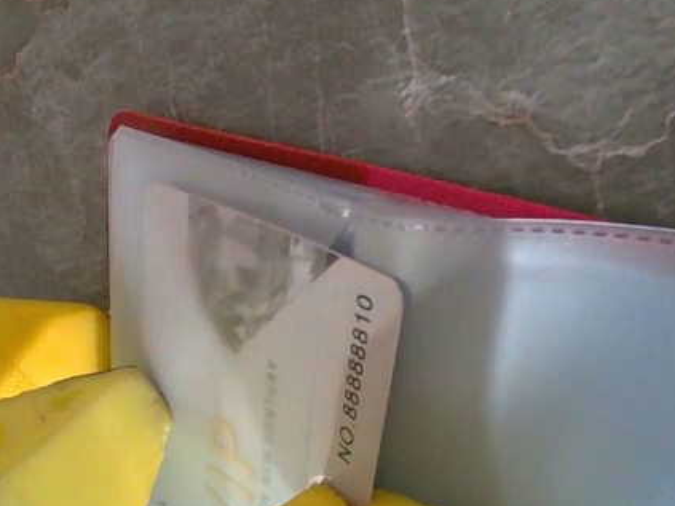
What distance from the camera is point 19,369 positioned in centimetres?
12.3

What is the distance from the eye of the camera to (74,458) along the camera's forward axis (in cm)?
9.4

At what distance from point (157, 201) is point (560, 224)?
0.224 feet

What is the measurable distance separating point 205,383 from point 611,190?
0.233ft

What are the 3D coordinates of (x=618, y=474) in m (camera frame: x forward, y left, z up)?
(0.069, -0.032, -0.025)

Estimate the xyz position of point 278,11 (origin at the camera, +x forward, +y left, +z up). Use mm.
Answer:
(101, 9, 38)

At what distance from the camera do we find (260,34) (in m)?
0.104

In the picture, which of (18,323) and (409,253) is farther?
(18,323)

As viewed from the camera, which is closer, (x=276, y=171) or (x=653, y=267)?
(x=653, y=267)

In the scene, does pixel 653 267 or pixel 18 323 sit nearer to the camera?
pixel 653 267

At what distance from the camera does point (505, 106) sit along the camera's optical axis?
8.2cm

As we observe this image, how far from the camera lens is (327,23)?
96 mm

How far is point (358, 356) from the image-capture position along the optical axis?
0.082 metres

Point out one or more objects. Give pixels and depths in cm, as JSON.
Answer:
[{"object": "pale credit card", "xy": [275, 375], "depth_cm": 9.4}]

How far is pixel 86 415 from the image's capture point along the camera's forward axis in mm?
98

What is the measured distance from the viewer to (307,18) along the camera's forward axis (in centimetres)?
9.8

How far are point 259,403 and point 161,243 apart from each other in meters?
0.033

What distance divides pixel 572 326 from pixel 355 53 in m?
0.051
